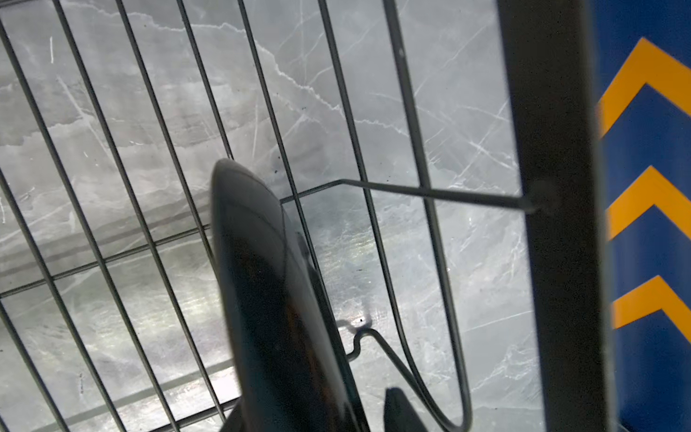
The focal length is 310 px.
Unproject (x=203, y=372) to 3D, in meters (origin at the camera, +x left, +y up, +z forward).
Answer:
(0.086, -0.089, 0.183)

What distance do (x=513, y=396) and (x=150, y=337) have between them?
0.267 m

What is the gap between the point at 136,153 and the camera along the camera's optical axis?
0.169m

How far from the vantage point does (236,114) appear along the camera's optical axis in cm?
17.8

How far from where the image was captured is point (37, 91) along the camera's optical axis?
0.510 feet

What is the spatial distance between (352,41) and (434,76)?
0.176 feet

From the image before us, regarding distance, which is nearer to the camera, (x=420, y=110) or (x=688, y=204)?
(x=420, y=110)

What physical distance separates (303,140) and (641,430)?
413 mm

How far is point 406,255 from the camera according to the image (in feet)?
0.698

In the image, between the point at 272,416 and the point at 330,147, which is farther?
the point at 330,147

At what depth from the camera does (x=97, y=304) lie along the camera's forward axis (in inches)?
6.96

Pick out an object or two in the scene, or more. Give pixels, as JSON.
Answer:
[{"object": "black plate", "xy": [279, 316]}]

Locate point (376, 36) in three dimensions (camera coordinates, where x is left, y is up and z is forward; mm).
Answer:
(-17, 98, 188)

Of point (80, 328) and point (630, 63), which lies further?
point (630, 63)

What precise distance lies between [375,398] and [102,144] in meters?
0.229

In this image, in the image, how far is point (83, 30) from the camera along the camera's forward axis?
156 mm

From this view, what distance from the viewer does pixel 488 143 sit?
0.697 feet

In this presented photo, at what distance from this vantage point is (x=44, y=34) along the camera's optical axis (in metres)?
0.153
